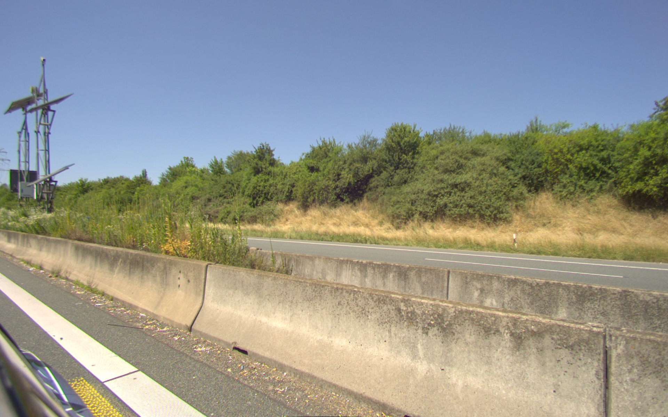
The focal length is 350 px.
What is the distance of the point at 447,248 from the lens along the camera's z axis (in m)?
20.2

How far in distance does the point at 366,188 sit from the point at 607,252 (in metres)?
20.5

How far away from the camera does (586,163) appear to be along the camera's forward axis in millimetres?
22068

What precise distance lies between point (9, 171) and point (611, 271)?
25559mm

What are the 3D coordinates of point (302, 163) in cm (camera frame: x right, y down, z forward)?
(-315, -510, 4144)

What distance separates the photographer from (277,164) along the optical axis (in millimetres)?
44516

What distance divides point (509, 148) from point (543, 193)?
4035 millimetres

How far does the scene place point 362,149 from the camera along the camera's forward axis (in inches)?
1376

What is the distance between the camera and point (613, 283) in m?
8.61

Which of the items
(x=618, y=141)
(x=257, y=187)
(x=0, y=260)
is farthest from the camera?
(x=257, y=187)

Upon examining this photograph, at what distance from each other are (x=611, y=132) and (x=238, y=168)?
44.3 m

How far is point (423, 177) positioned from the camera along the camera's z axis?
29.0 metres

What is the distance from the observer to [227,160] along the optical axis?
54.5m

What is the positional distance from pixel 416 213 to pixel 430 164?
5.22m

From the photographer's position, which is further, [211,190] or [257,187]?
[211,190]

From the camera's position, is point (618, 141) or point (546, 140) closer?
point (618, 141)

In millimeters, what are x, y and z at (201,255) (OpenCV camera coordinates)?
(-2049, 759, 5574)

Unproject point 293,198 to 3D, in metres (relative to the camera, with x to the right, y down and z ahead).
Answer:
(-4.10, -0.97, 40.41)

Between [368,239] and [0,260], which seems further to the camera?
[368,239]

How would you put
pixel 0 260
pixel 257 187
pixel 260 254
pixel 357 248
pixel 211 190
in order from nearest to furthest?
pixel 260 254
pixel 0 260
pixel 357 248
pixel 257 187
pixel 211 190

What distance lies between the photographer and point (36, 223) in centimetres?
1174

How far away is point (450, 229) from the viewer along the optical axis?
24.8m

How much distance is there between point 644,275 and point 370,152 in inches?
992
